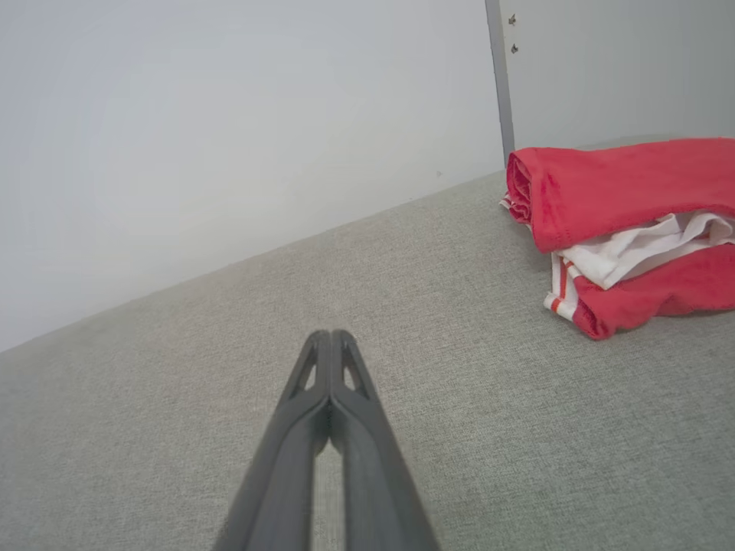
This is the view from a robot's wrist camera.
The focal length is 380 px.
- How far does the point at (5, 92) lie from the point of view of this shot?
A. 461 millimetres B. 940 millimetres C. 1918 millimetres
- A
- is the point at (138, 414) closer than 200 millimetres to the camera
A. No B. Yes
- A
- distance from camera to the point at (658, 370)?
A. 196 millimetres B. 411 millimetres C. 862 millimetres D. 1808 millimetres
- A
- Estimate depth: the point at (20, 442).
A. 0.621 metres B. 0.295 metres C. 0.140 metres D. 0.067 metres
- B
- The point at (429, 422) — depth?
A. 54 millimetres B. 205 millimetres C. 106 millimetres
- B
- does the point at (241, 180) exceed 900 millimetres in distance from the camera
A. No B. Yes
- A
